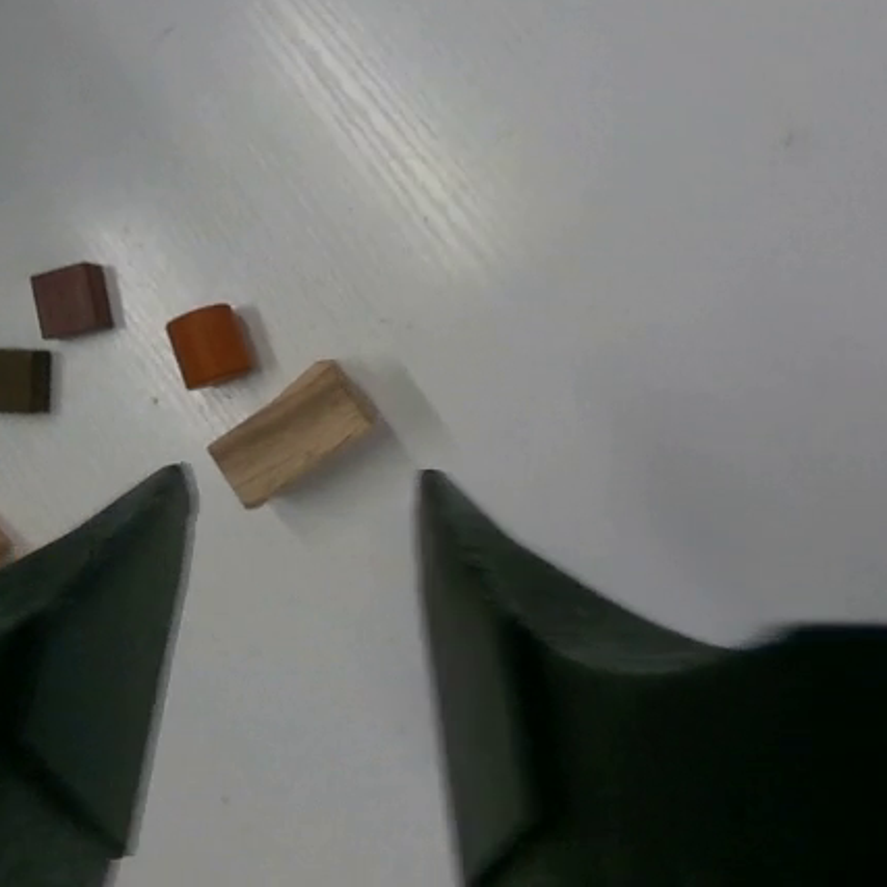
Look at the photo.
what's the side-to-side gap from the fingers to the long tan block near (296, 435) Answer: left 0.9 centimeters
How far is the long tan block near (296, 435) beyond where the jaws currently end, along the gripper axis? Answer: 10.3 centimeters
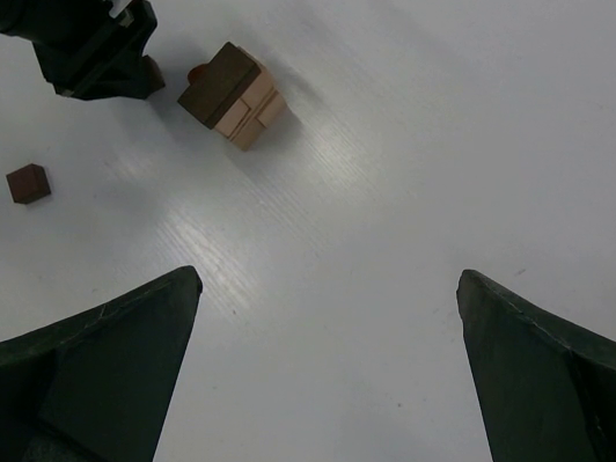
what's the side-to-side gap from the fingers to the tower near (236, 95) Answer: left 7.6 centimeters
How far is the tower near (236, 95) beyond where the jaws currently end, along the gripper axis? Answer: 20.8 centimeters
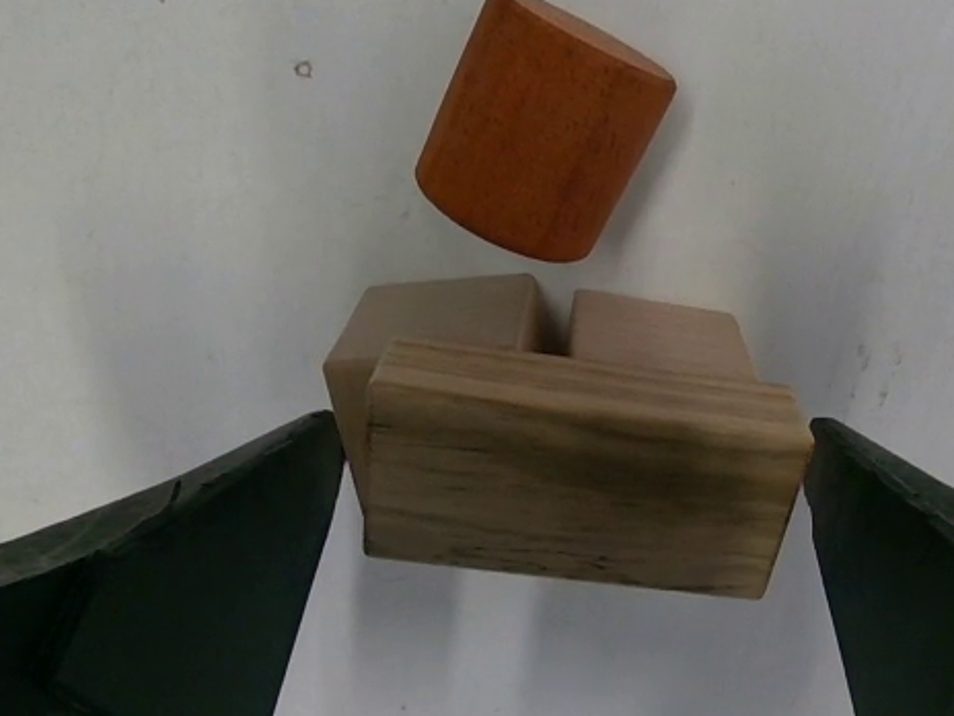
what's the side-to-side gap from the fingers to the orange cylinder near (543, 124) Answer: left 0.2 centimeters
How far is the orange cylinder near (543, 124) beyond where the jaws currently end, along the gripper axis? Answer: 0.7 centimeters
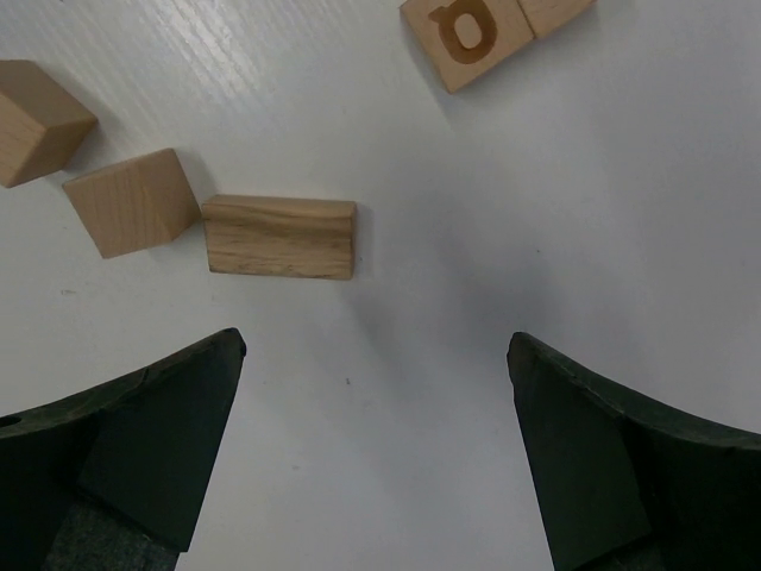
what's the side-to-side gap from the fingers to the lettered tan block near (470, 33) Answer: right 2.9 centimeters
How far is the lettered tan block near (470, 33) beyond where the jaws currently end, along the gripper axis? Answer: 6.5 centimeters
